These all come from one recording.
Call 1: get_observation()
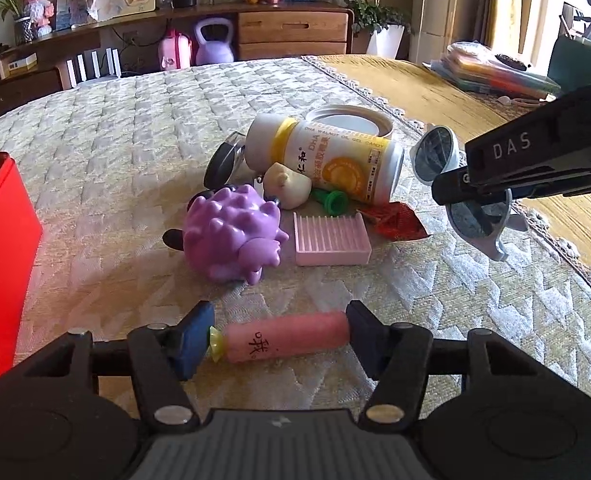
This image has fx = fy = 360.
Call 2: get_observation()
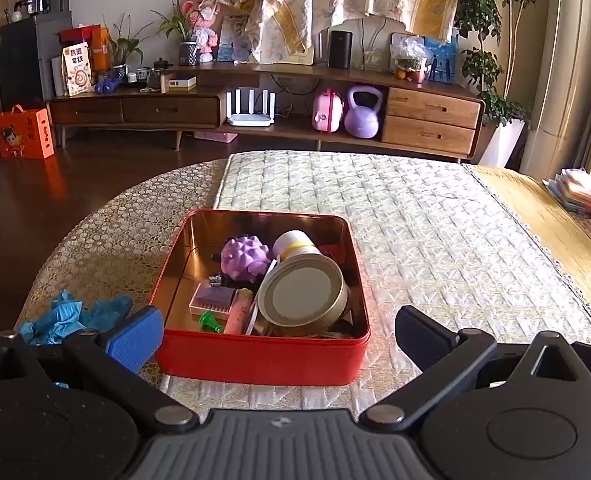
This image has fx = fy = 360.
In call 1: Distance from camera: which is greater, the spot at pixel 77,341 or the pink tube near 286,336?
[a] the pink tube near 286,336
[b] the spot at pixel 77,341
a

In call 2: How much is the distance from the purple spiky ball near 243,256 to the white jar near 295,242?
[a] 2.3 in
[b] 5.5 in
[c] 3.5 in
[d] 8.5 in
a

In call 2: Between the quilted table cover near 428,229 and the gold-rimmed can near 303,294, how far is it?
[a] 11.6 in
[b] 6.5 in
a

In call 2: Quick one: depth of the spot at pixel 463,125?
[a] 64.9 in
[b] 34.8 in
a

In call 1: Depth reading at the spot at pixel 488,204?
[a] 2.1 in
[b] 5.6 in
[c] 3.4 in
b

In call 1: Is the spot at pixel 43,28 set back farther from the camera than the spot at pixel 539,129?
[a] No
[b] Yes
b

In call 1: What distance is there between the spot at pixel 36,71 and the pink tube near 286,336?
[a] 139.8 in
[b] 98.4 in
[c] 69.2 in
c

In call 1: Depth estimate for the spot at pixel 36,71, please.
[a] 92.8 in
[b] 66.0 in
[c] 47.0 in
c

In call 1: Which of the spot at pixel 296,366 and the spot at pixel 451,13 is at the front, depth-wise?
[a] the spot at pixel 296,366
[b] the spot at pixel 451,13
a

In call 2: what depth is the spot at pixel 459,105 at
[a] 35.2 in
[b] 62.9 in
b

